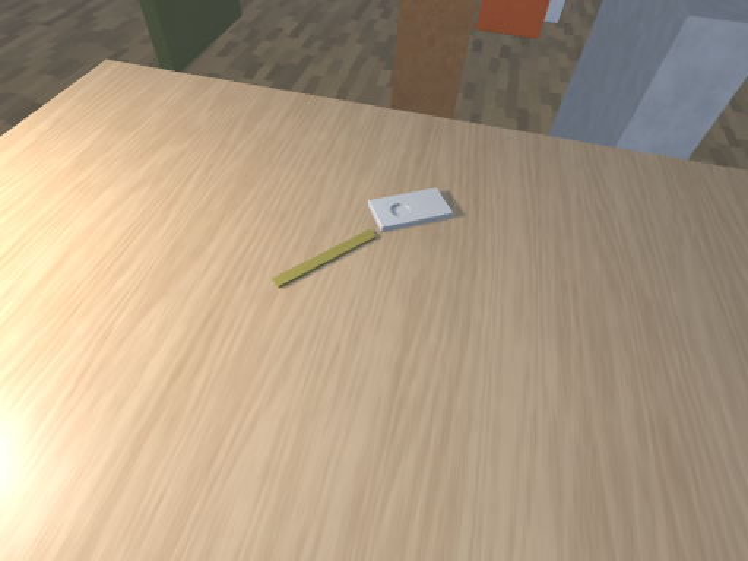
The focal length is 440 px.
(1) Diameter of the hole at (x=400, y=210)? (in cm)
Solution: ~2.2 cm
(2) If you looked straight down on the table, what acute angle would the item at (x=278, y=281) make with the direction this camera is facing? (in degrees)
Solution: ~48°
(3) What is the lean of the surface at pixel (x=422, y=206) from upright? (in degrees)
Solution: ~90°
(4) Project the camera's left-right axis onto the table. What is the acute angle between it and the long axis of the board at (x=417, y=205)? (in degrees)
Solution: ~19°
